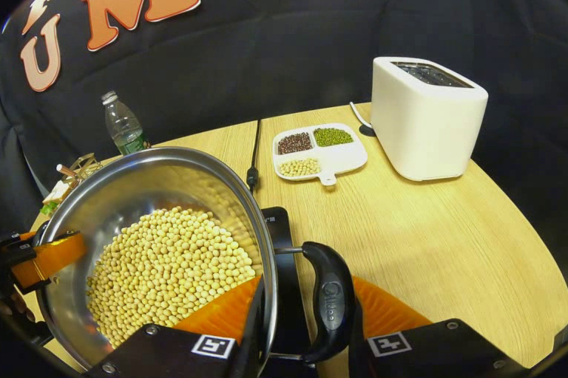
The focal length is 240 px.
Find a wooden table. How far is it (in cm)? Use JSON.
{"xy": [452, 236], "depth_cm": 22.5}
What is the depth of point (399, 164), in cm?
30.4
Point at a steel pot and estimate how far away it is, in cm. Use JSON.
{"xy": [141, 184], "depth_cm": 20.5}
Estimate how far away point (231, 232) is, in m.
0.197
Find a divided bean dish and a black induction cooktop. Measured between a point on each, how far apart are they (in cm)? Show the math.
Divided bean dish: pixel (319, 151), depth ≈ 38.7 cm
Black induction cooktop: pixel (282, 236), depth ≈ 22.1 cm
Difference across the image ≈ 12.0 cm
Depth difference = 38.7 - 22.1 = 16.6 cm
Total distance = sqrt(difference across the image^2 + depth difference^2) = sqrt(12.0^2 + 16.6^2) = 20.5 cm
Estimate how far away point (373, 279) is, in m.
0.207
